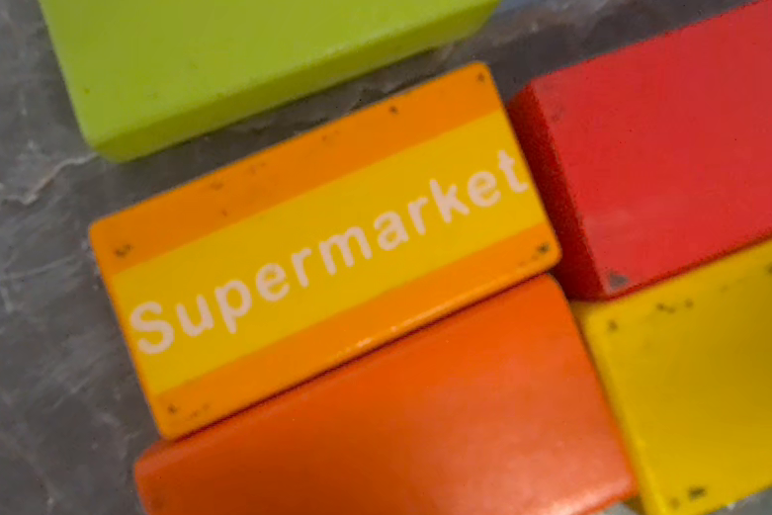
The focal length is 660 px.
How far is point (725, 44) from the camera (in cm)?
9.2
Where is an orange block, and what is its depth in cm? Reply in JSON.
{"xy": [332, 504], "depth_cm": 8.4}
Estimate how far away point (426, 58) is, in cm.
10.5
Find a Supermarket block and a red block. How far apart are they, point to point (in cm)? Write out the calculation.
Supermarket block: pixel (365, 228), depth ≈ 8.8 cm
Red block: pixel (740, 125), depth ≈ 9.1 cm
Offset across the image ≈ 5.4 cm
Depth offset = 9.1 - 8.8 = 0.3 cm
Straight-line distance = sqrt(offset across the image^2 + depth offset^2) = sqrt(5.4^2 + 0.3^2) = 5.4 cm
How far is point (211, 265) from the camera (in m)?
0.086
